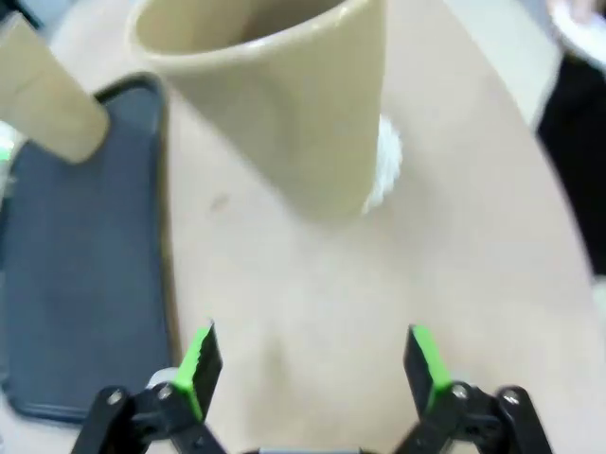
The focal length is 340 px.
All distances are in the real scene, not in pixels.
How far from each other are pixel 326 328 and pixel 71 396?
0.23m

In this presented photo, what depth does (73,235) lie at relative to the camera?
26.7 centimetres

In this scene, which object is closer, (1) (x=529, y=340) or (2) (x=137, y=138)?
(1) (x=529, y=340)

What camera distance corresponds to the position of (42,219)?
0.940 feet

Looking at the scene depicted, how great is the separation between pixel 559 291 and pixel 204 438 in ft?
0.71

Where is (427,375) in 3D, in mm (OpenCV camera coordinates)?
(41, 46, 104)

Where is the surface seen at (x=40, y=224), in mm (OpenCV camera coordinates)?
(-279, -16, 285)

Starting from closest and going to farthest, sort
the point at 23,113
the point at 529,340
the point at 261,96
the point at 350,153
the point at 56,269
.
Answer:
1. the point at 261,96
2. the point at 350,153
3. the point at 529,340
4. the point at 23,113
5. the point at 56,269

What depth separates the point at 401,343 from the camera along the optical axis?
0.19 m

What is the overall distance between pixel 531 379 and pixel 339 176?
0.17m

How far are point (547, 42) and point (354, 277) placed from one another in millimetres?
1810

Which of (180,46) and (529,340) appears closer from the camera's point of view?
(180,46)

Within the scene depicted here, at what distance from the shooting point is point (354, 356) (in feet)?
0.64

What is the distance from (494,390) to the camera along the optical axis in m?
0.17

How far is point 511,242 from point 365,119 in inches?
5.32

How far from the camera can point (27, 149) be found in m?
0.33

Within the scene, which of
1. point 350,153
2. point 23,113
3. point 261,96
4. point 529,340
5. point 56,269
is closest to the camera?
point 261,96

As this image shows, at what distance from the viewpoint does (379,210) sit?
217 millimetres

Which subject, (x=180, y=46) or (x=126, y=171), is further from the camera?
(x=126, y=171)

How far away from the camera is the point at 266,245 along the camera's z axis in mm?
226

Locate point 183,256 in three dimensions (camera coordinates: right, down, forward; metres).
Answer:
(-0.088, 0.012, 0.238)

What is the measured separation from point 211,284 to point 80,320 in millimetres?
132

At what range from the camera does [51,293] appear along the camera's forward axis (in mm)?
257
